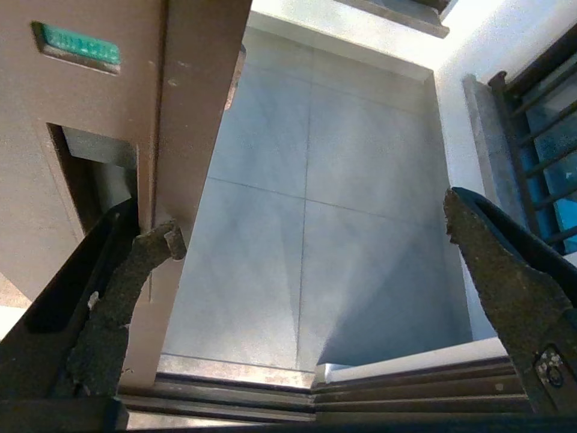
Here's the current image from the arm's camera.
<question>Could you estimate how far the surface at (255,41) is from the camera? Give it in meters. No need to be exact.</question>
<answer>1.9</answer>
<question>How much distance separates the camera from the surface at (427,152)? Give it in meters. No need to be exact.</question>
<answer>2.0</answer>
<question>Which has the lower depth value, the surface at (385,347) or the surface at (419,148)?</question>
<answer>surface at (385,347)</answer>
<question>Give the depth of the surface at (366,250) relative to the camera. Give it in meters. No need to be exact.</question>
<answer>1.6</answer>
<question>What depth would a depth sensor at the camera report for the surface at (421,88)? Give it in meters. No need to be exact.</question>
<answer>2.2</answer>
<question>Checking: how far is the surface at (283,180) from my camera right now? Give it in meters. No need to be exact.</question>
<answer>1.6</answer>
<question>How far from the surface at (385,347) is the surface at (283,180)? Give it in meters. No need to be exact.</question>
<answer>0.8</answer>
